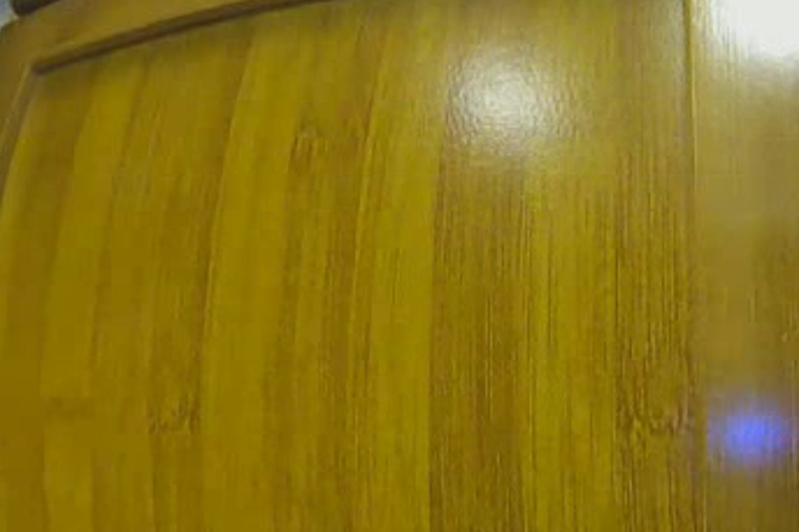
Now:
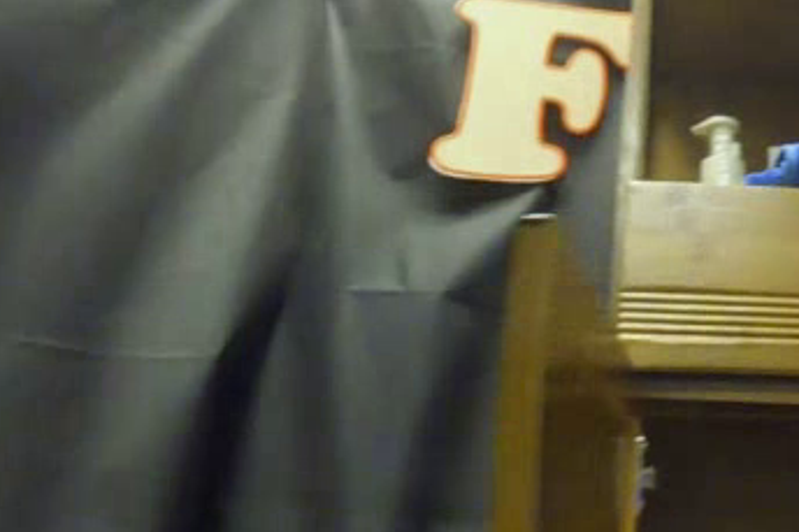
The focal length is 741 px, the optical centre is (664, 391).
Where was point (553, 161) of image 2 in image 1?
out of view
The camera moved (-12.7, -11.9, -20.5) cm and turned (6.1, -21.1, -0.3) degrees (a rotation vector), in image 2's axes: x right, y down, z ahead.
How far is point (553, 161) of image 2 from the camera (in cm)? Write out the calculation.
Match in image 1: out of view, so can't triangulate
Depth by eye ~ 82.0 cm
